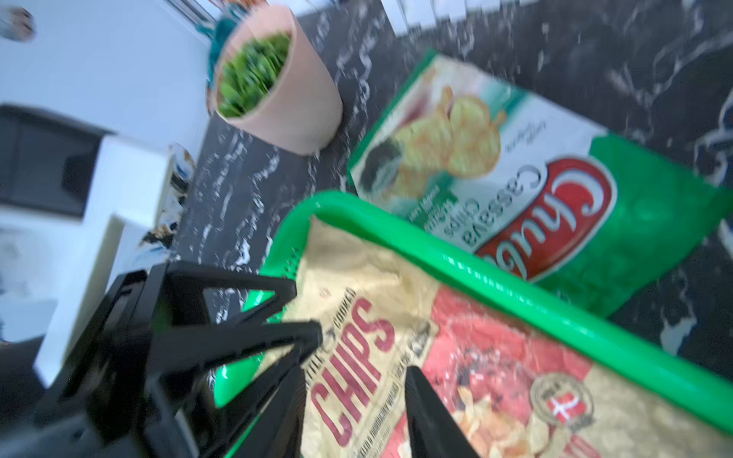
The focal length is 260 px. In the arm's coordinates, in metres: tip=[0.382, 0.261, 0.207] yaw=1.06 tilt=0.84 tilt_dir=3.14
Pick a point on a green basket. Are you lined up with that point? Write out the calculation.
Green basket: pixel (433, 252)
Where the gripper would land, going straight down: (425, 342)
Offset right in the image ≈ 0.012 m
Offset up in the image ≈ 0.058 m
Image right, in the arm's axes = (cos(yaw), sin(yaw)) = (cos(1.06), sin(1.06)) = (0.489, 0.872)
Image up, in the arm's axes = (-sin(yaw), cos(yaw)) = (-0.872, 0.489)
Move = offset right × image right + offset up × image up = 0.012 × (0.489, 0.872) + 0.058 × (-0.872, 0.489) = (-0.045, 0.039) m
New position = tip + move = (0.382, 0.261) + (-0.045, 0.039) = (0.337, 0.300) m
Distance to move = √((-0.045)² + 0.039²) = 0.060 m
Lined up (within 0.02 m)? 0.060 ≥ 0.02, so no
